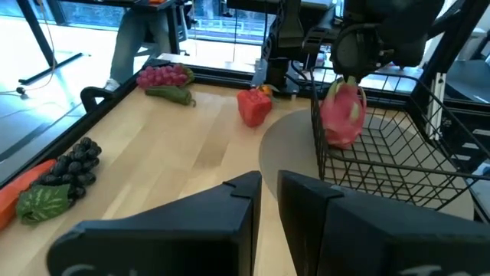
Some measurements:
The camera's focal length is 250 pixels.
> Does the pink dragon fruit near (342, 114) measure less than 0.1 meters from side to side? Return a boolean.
true
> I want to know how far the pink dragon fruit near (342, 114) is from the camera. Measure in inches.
17.8 inches or so.
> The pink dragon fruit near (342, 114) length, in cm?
It comes to about 13.1 centimeters.
